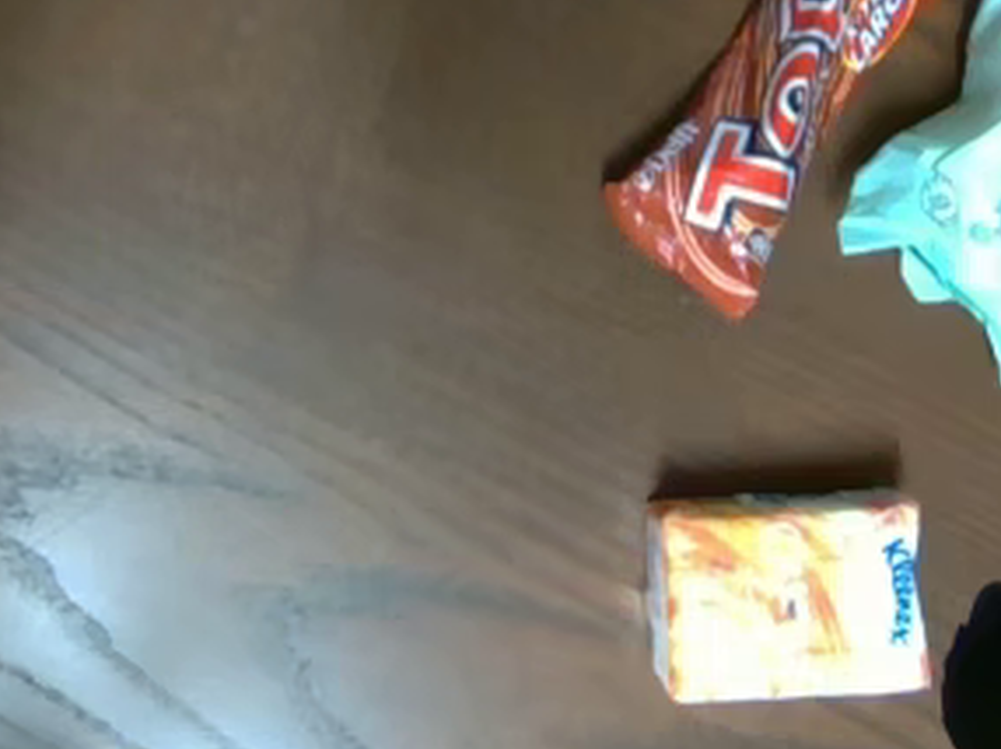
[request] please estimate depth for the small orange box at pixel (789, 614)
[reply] 30.7 cm
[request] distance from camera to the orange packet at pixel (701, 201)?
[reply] 31.4 cm
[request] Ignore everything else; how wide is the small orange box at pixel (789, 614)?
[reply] 7.1 cm
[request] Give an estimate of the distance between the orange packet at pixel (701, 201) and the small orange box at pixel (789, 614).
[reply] 11.5 cm
